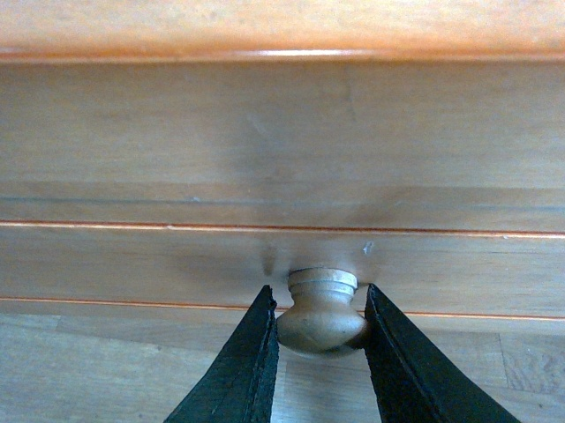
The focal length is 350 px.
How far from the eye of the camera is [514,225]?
0.214ft

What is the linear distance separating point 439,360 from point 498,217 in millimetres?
30

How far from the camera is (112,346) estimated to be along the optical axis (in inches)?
16.23

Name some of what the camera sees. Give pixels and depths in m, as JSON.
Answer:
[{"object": "drawer", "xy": [177, 255], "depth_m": 0.083}]

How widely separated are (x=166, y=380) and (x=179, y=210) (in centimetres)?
39.7

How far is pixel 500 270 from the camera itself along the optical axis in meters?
0.08

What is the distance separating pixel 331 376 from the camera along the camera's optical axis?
39.7cm

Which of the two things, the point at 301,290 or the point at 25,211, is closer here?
the point at 25,211

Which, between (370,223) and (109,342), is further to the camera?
(109,342)

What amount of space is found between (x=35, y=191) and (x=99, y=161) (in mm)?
17

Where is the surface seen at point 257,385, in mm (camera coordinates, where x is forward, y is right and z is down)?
(67, -5, 33)

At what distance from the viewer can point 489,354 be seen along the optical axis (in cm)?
40.9

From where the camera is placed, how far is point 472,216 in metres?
0.06

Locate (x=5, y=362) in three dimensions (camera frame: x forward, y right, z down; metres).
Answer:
(0.411, -0.327, 0.174)

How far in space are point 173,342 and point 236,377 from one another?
38.9 centimetres

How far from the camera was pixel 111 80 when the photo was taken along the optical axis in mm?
42

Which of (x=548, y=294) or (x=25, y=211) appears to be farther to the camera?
(x=548, y=294)

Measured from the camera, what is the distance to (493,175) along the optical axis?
5.3 cm
